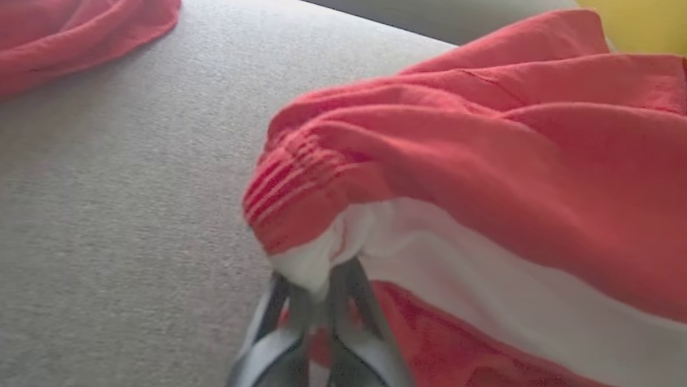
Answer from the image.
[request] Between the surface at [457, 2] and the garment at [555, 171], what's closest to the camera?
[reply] garment at [555, 171]
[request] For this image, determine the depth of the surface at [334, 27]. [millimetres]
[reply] 349
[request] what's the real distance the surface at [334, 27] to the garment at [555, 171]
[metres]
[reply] 0.242
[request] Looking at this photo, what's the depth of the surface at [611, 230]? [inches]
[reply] 5.5
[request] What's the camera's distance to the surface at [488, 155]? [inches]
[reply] 4.9
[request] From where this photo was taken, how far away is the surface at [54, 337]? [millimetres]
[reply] 133
